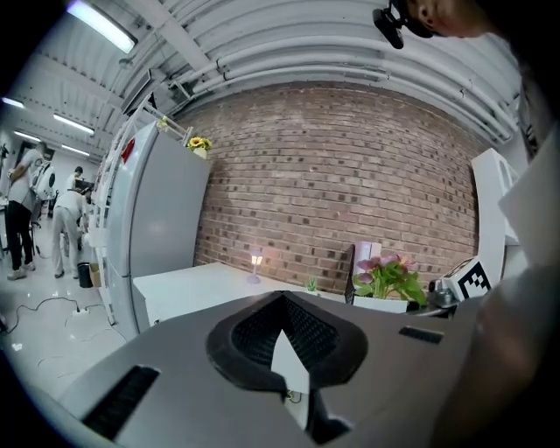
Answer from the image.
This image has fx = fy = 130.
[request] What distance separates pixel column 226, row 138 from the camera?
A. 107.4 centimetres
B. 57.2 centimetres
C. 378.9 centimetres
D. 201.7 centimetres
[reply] A
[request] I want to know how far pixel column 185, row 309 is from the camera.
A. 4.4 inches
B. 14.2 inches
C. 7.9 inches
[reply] B
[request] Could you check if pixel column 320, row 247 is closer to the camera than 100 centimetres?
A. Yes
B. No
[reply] A
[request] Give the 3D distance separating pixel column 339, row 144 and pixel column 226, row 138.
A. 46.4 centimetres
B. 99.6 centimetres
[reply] B
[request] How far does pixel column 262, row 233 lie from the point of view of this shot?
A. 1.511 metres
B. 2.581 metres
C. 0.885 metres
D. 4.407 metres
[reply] C
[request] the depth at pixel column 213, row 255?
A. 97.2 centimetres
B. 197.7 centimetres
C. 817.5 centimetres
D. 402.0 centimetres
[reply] A
